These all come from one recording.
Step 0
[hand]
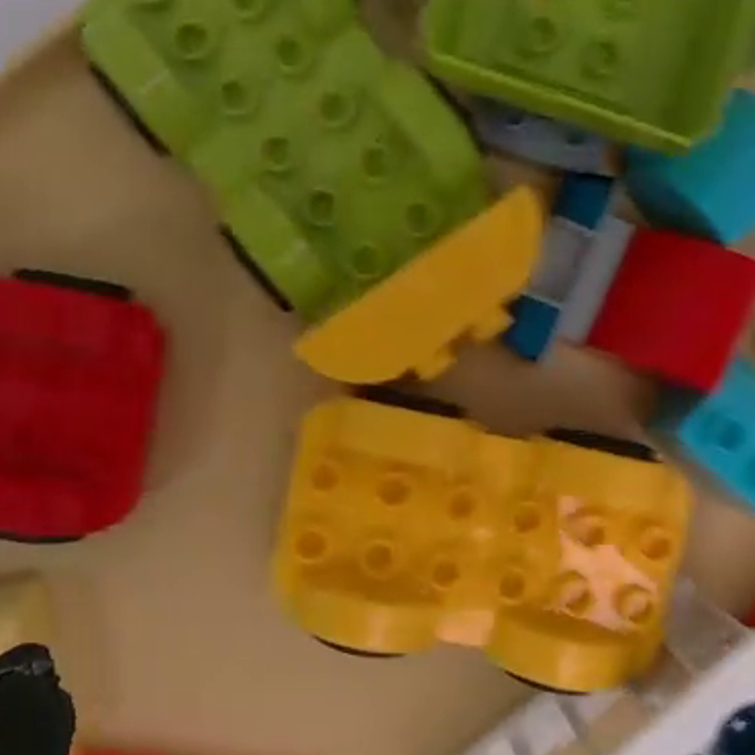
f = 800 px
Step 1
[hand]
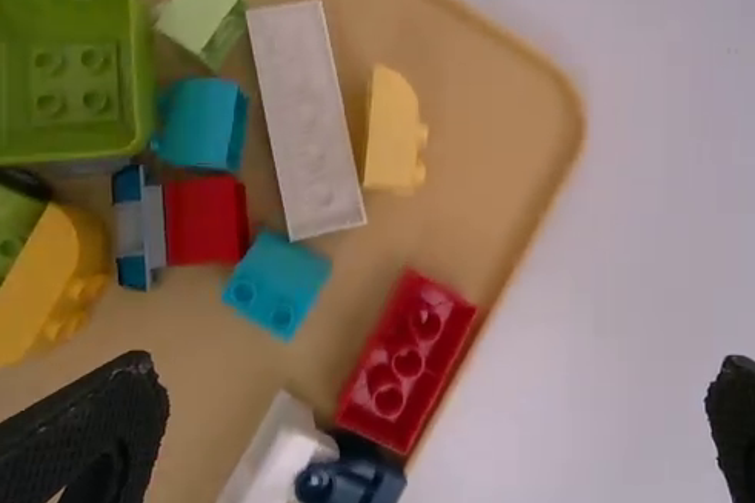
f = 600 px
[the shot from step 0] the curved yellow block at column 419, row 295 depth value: 0.178 metres
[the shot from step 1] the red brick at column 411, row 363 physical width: 0.036 metres
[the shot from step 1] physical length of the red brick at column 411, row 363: 0.066 metres
